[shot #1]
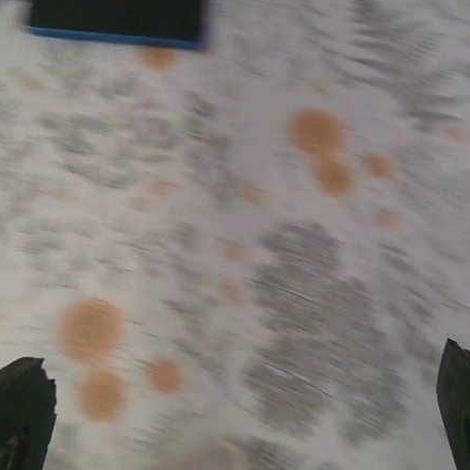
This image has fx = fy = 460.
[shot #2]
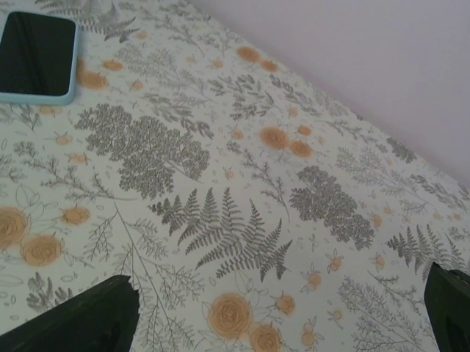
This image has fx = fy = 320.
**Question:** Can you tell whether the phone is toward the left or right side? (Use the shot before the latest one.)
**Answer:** left

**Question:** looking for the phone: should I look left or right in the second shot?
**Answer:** left

